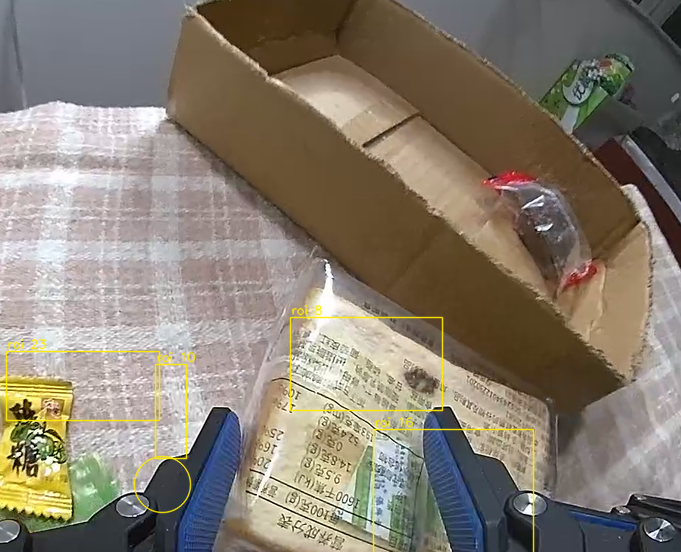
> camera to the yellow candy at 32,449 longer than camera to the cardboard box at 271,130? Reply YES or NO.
NO
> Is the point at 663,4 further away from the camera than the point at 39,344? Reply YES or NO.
YES
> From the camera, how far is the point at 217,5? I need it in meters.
0.189 m
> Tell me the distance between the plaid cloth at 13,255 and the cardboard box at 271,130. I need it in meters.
0.118 m
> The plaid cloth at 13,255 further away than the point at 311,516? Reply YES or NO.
YES
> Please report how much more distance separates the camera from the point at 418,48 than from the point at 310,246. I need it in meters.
0.079 m
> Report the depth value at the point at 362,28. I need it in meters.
0.295 m
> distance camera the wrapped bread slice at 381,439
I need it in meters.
0.126 m
